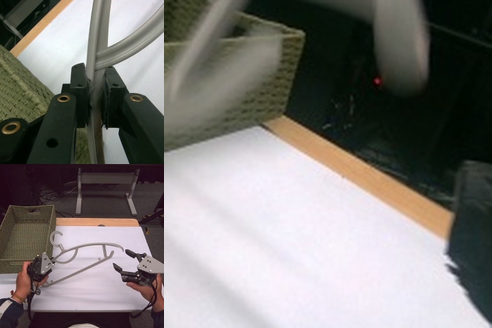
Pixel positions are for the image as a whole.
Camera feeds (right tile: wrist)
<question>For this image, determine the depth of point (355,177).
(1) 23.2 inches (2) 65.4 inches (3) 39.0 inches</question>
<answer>1</answer>
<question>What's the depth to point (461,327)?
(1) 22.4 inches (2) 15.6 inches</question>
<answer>2</answer>
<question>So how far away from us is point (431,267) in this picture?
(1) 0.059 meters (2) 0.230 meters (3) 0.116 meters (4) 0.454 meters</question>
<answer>4</answer>
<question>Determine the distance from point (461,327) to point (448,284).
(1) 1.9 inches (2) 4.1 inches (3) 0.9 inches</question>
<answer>1</answer>
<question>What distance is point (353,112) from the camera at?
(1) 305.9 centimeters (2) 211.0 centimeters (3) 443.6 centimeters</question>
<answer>2</answer>
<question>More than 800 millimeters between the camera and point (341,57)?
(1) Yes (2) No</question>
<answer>1</answer>
